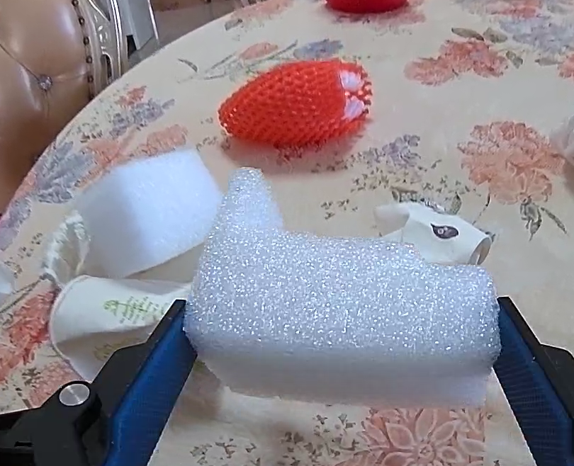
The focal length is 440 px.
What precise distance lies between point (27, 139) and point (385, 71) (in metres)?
0.55

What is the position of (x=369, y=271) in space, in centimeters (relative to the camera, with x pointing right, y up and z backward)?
(2.1, -1.0, -11.2)

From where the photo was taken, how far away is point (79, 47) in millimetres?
579

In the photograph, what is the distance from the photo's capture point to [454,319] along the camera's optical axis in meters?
0.10

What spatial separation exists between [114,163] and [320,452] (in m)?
0.31

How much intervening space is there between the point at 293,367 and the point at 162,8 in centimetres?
430.7

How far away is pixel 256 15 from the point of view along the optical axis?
655 mm

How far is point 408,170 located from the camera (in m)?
0.32

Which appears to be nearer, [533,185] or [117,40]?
[533,185]

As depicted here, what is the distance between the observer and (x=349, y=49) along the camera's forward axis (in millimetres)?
498

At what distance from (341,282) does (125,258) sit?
14.2 centimetres

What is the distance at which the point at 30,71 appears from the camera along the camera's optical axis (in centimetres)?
54.8

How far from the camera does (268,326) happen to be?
10.8cm

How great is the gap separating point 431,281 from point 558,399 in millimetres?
46

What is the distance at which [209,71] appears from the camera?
1.658 feet

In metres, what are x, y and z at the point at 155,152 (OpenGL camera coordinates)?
(-0.124, 0.072, -0.390)

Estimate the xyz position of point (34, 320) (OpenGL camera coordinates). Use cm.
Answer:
(-17.7, -6.3, -26.4)

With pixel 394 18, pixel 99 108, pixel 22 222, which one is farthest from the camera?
pixel 394 18

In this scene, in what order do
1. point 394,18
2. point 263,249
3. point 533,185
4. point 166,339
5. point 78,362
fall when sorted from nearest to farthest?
1. point 166,339
2. point 263,249
3. point 78,362
4. point 533,185
5. point 394,18

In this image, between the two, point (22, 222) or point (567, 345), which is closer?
point (567, 345)

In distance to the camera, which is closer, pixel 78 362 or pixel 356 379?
pixel 356 379

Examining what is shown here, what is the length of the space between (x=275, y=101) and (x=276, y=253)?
23.0 cm

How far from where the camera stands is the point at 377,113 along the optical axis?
0.39m
